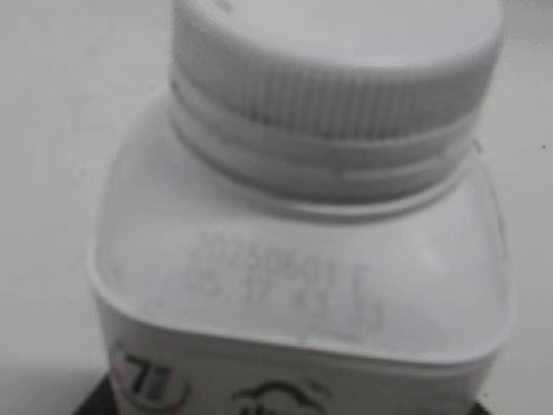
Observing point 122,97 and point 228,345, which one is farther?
point 122,97

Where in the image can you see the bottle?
(304, 306)

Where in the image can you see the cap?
[337,39]

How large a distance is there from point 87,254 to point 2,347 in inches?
1.56

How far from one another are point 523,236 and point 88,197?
0.475 feet

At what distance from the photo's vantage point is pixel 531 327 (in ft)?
0.705

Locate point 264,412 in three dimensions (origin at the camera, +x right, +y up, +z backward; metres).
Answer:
(-0.001, -0.025, -0.088)

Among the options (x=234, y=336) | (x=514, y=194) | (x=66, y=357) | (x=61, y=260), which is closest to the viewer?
(x=234, y=336)

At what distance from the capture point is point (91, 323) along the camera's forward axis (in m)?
0.204

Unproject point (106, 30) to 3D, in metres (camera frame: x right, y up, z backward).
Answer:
(-0.076, 0.079, -0.327)

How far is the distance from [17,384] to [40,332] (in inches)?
0.67

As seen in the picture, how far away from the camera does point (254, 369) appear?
85mm

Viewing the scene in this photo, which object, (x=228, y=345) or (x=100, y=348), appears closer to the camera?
(x=228, y=345)

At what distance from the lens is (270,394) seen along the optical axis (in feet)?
0.285

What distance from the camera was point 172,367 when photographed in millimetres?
86

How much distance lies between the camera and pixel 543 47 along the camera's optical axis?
347 mm

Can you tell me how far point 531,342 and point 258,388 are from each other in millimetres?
146

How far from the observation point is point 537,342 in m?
0.211

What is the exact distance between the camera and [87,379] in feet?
0.622
